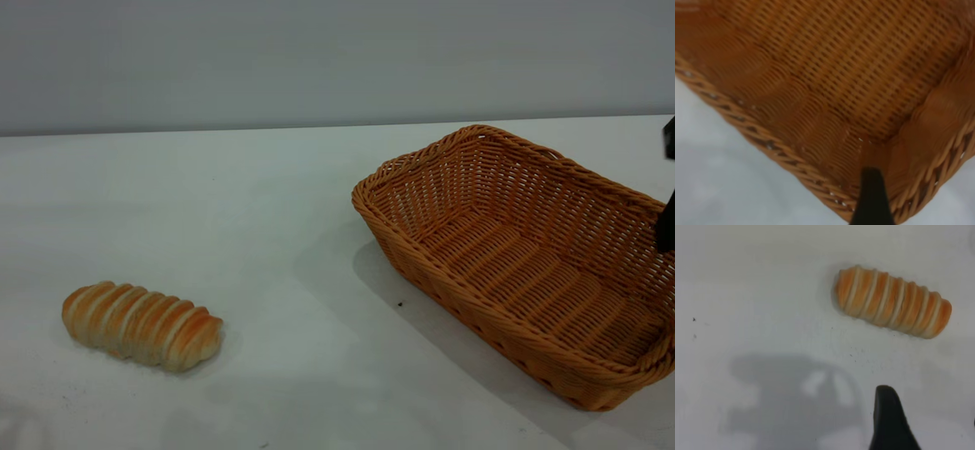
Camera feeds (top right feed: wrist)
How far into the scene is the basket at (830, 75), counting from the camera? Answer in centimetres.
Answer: About 28 centimetres.
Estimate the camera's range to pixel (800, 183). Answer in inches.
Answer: About 12 inches.
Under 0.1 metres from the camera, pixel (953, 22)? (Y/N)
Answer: N.
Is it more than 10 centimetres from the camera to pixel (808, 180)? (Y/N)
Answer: Y.
